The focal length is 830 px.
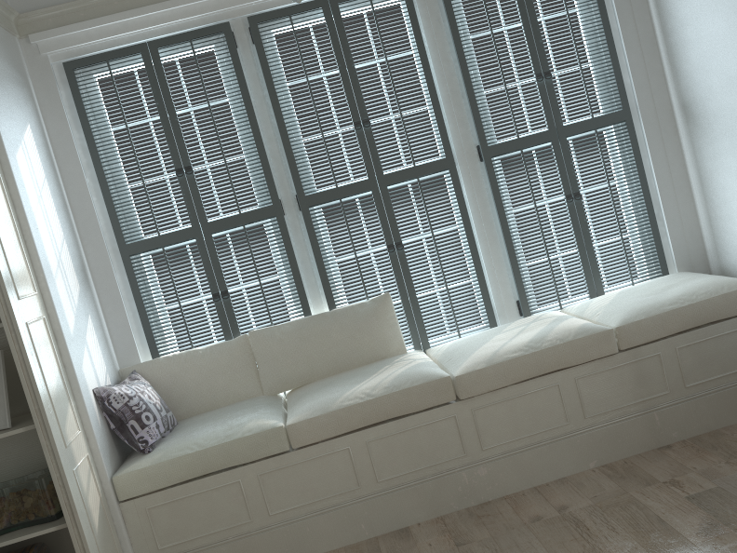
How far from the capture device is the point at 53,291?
3543 mm

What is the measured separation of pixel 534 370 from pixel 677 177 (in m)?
1.61

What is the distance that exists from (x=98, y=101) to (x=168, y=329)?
1214 mm

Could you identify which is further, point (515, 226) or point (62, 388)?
point (515, 226)

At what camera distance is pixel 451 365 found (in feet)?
12.8

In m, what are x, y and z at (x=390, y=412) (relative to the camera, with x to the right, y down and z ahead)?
(0.10, 0.61, 3.71)

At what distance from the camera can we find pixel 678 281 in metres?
4.21

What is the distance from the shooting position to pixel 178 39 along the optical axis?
13.9 ft

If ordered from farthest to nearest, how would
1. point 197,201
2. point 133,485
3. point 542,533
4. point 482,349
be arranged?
1. point 197,201
2. point 482,349
3. point 133,485
4. point 542,533

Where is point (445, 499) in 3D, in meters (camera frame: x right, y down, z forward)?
(0.35, 1.02, 3.77)

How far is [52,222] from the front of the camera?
12.6ft

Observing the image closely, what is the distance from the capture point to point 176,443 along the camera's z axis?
3.75 metres

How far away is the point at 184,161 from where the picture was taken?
14.0 feet

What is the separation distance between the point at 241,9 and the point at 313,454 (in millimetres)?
2296

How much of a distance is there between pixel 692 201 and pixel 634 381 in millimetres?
1318

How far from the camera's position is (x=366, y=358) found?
4291 mm

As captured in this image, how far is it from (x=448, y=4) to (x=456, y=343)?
1791 millimetres

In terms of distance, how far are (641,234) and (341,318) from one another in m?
1.73

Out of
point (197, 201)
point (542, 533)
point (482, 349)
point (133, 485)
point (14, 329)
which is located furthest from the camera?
point (197, 201)

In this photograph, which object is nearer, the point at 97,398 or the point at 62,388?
the point at 62,388

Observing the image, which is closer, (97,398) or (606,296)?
(97,398)

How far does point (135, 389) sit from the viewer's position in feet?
12.8

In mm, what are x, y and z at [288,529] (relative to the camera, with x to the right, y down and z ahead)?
(-356, 1130, 3698)
